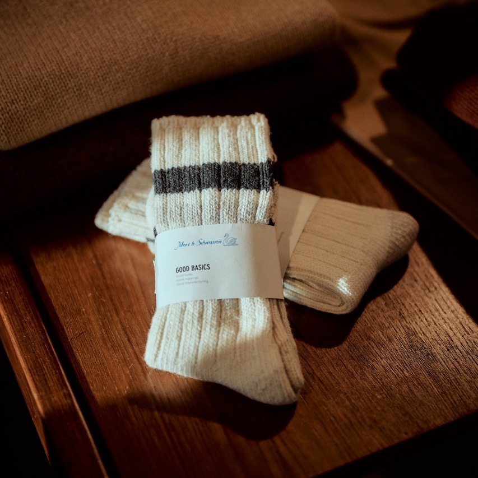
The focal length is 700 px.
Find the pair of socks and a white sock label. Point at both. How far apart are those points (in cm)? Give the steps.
Pair of socks: at (245, 196), depth ≈ 48.0 cm
White sock label: at (217, 263), depth ≈ 46.4 cm
Difference across the image ≈ 4.9 cm
Depth difference = 48.0 - 46.4 = 1.6 cm
Distance = √(difference across the image² + depth difference²) = √(4.9² + 1.6²) = 5.2 cm
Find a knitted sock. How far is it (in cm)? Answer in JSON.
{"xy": [317, 251], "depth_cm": 49.6}
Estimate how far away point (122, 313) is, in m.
0.499
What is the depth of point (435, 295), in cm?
51.5
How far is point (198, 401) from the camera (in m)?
0.460
